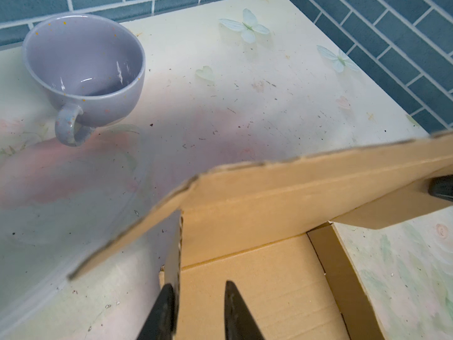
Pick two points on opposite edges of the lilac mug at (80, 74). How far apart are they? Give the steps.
Real size ~ 11.5 cm
Opposite edges: (43, 91), (142, 47)
Size in the image = sqrt((142 - 43)**2 + (91 - 47)**2) = 108 px
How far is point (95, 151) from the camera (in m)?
0.268
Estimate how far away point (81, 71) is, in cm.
28.3
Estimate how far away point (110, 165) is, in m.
0.265
